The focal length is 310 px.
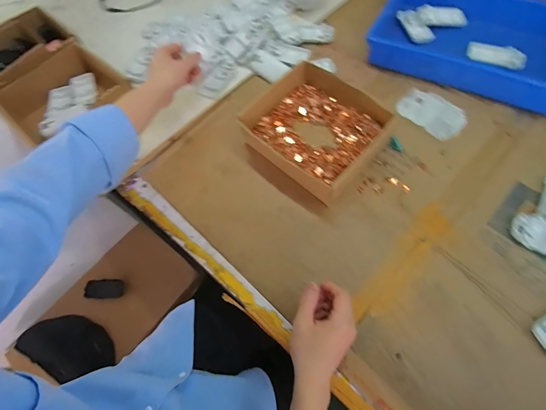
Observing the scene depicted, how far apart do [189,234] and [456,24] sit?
0.679 m

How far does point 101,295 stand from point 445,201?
88.6 centimetres

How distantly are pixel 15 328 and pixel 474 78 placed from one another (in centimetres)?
119.6

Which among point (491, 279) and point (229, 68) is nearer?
point (491, 279)

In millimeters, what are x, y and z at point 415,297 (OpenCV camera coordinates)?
(203, 132, 439)

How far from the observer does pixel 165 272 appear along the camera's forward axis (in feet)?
2.890

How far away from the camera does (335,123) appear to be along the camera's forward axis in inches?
22.37

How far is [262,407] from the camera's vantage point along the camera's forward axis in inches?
18.44

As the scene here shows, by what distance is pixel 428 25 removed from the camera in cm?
63.7

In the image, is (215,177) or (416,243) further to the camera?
(215,177)

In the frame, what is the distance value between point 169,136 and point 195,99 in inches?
3.57

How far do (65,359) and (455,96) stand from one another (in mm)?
1087

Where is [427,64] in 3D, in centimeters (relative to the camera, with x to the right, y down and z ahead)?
(28.8, -26.1, 57.2)

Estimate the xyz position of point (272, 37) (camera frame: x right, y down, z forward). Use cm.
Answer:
(-0.1, -35.4, 65.1)

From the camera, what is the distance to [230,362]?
1.905ft

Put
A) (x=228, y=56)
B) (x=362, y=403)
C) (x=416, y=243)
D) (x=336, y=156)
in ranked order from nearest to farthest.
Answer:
(x=362, y=403) < (x=416, y=243) < (x=336, y=156) < (x=228, y=56)

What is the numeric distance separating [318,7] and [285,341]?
70.8cm

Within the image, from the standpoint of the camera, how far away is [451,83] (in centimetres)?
57.6

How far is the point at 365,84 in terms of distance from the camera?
24.01 inches

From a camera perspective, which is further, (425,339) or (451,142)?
(451,142)

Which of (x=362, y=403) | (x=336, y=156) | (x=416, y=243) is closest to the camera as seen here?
(x=362, y=403)

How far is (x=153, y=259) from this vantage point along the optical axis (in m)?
0.886

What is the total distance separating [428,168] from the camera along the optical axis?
522mm
